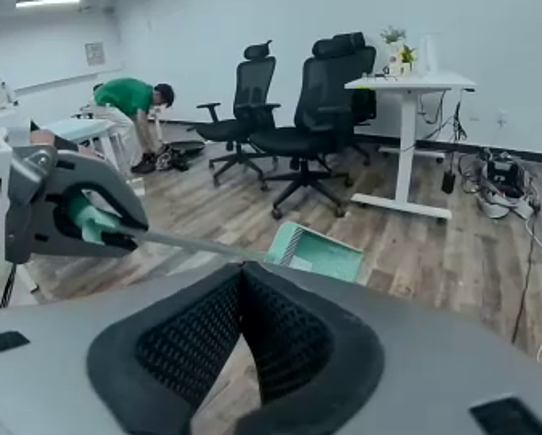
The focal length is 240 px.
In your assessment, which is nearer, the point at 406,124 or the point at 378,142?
the point at 406,124

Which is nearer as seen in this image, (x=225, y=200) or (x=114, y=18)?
(x=225, y=200)

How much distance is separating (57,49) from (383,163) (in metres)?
6.271

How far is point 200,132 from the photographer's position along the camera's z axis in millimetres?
1890

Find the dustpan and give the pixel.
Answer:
[316,248]

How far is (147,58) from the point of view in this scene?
3.861 metres

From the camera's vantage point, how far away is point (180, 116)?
414.5cm

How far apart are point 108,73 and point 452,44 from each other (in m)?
6.370

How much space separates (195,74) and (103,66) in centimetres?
291.0

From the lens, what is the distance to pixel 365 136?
2.416m

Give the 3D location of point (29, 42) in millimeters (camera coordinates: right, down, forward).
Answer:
(-4887, -3112, 2615)

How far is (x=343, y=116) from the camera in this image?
1300mm

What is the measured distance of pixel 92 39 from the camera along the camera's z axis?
3573 mm

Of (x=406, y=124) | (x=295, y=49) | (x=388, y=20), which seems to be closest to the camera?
(x=406, y=124)

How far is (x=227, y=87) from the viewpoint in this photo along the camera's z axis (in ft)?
10.321

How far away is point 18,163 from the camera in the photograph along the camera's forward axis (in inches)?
4.31

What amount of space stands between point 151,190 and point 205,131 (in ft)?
2.338

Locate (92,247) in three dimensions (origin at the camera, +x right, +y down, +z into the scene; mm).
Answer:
(-161, 37, 197)
